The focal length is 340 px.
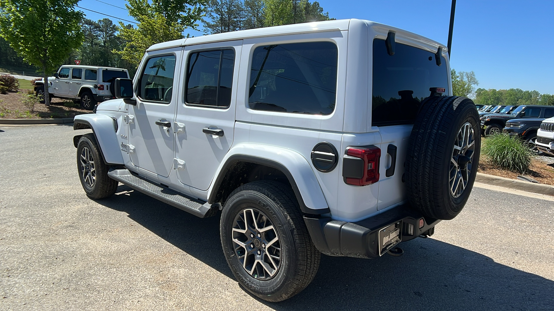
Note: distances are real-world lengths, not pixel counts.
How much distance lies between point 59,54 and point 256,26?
30.5 m

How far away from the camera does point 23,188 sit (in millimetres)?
5434

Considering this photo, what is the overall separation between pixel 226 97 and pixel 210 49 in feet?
1.87

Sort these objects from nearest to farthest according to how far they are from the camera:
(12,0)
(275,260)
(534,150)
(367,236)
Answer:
(367,236), (275,260), (534,150), (12,0)

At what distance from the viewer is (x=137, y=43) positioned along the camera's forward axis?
691 inches

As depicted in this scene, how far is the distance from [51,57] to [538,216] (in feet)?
57.3

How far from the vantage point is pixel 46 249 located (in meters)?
3.52

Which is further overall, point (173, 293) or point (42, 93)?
point (42, 93)

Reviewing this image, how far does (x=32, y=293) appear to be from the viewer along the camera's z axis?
278cm

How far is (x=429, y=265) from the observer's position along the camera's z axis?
3484 mm

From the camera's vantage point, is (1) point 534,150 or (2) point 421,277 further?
(1) point 534,150

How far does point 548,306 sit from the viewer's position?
9.22 feet

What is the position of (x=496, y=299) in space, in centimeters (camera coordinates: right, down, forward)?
(186, 123, 290)

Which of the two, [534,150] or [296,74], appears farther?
[534,150]

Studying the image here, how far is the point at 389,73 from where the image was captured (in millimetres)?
2623

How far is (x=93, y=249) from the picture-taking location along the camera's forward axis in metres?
3.55

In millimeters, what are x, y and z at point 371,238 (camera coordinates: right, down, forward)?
(630, 556, 2293)

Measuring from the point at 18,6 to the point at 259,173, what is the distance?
51.5 ft

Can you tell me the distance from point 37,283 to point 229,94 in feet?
7.61

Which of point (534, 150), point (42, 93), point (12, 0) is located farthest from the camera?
point (42, 93)

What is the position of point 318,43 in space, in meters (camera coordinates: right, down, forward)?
(0.30, -0.82, 2.51)

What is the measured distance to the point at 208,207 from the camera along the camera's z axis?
3180mm

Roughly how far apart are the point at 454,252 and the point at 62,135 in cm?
1121
